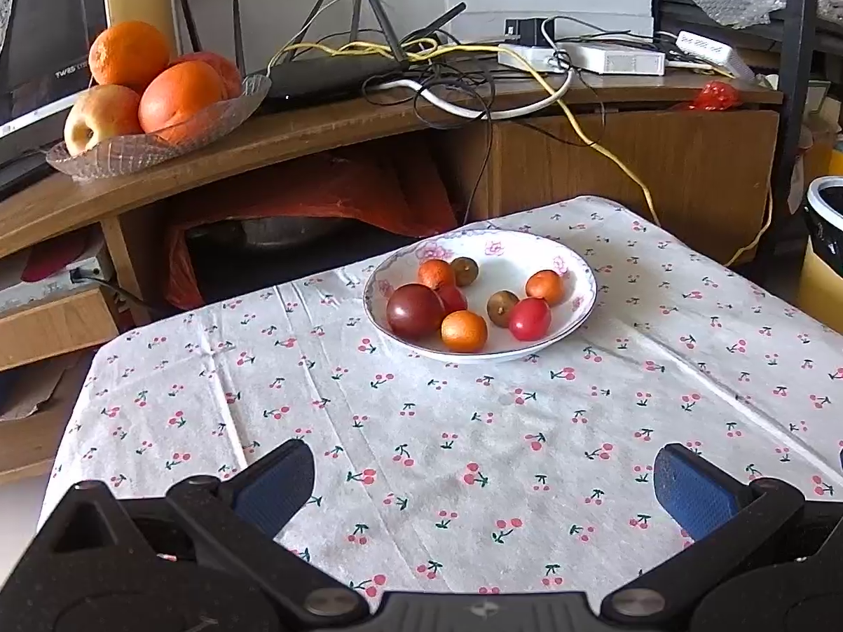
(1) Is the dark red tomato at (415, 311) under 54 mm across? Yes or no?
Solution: Yes.
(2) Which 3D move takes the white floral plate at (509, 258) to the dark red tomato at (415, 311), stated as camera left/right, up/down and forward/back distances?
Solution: Left by 72 mm, then down by 51 mm, then back by 102 mm.
